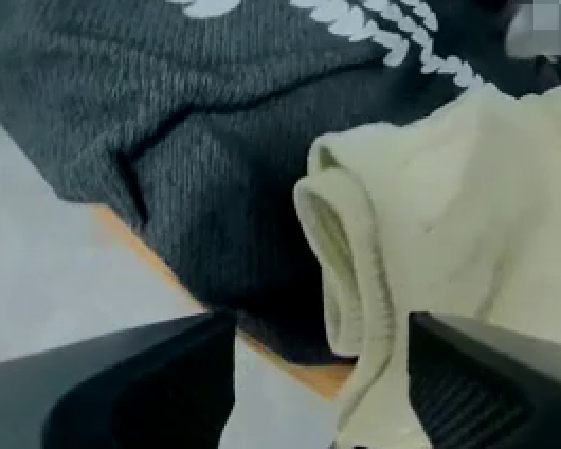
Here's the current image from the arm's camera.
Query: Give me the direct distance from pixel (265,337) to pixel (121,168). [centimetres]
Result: 11.2cm.
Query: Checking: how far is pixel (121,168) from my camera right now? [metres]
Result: 0.154m.
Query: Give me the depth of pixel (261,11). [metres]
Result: 0.200m.
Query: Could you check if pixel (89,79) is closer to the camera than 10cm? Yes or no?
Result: No.
